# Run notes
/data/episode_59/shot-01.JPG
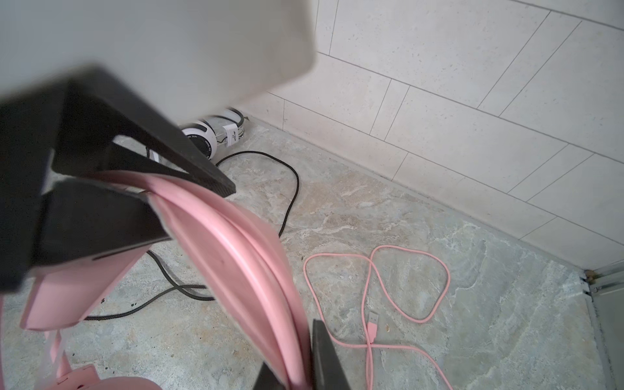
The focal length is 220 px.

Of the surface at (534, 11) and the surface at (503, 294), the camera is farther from the surface at (503, 294).
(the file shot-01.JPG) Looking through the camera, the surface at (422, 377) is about 12.9 inches away.
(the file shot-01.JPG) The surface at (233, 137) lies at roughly 20.6 inches from the camera.
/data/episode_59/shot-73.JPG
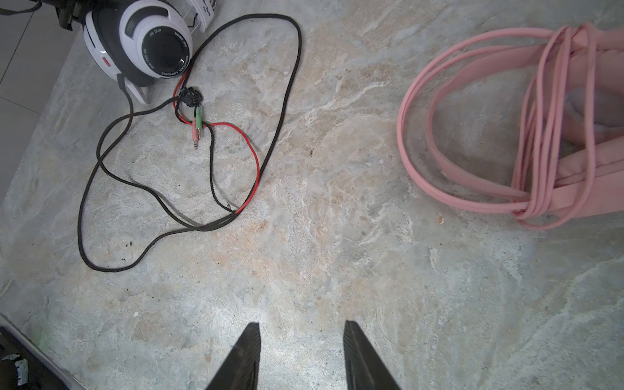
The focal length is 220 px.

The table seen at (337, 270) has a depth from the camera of 10.8 inches.
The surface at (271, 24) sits 13.9 inches from the camera.
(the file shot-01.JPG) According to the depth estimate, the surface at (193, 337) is 12.8 inches from the camera.
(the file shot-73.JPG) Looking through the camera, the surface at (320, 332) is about 10.6 inches away.
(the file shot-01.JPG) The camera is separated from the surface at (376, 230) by 18.2 inches.
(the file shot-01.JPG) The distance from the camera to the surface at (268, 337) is 2.7 inches.
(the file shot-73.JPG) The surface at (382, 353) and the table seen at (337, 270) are 3.9 inches apart.
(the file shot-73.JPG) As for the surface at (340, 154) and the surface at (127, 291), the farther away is the surface at (127, 291).
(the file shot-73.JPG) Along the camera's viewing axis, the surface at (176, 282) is 12.9 inches out.
